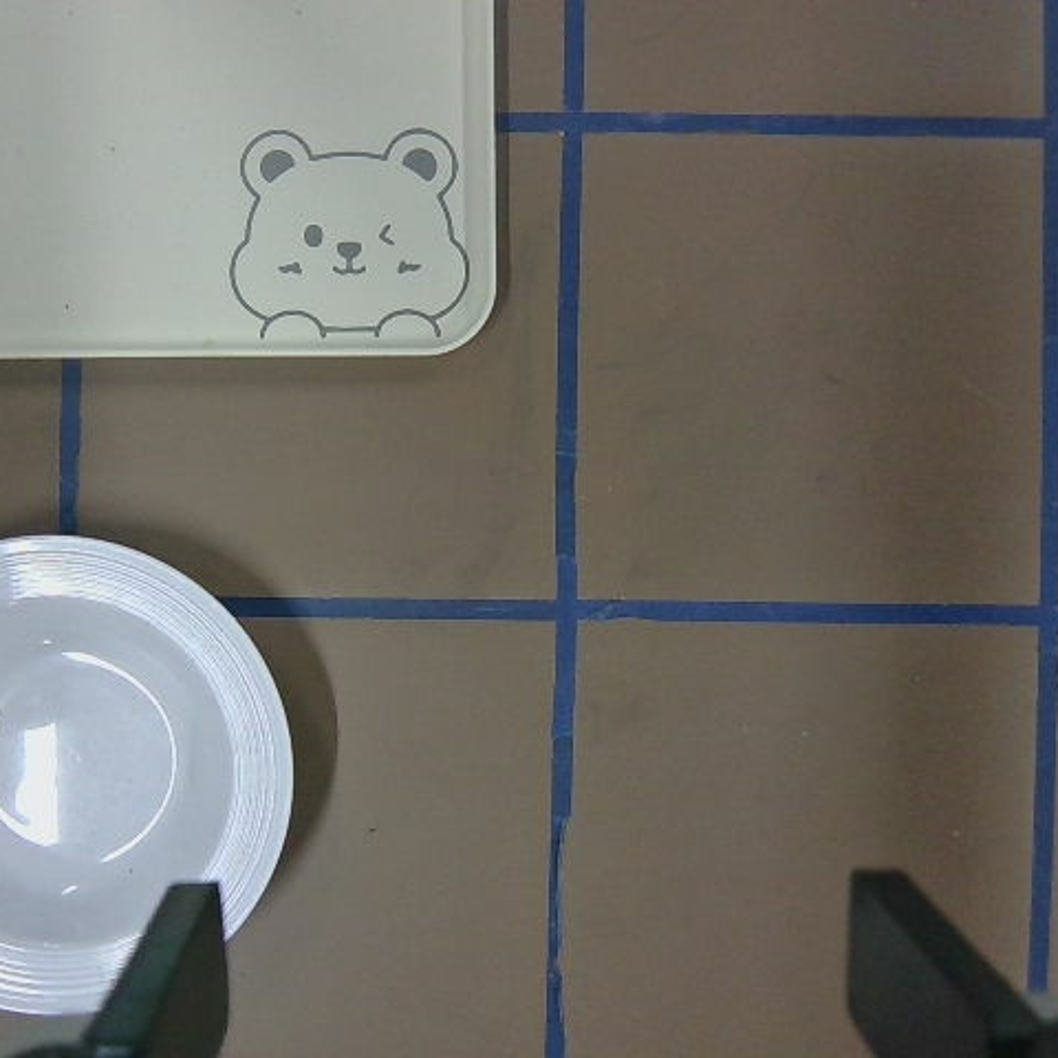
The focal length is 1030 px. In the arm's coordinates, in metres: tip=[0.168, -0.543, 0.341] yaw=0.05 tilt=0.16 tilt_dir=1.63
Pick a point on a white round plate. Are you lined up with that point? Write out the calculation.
White round plate: at (49, 743)
Where the gripper would land: (483, 683)
Gap right in the image: about -0.211 m
Gap up in the image: about -0.024 m
Image right, in the arm's axes = (cos(yaw), sin(yaw)) = (cos(0.05), sin(0.05)) = (0.999, 0.050)
Image up, in the arm's axes = (-sin(yaw), cos(yaw)) = (-0.050, 0.999)
Move = gap right * image right + gap up * image up = -0.211 * (0.999, 0.050) + (-0.024) * (-0.050, 0.999) = (-0.210, -0.035) m
Target = tip + move = (0.168, -0.543) + (-0.210, -0.035) = (-0.042, -0.578) m
Distance to move = sqrt((-0.210)^2 + (-0.035)^2) = 0.213 m
Lined up (within 0.02 m)? 0.213 >= 0.02, so no
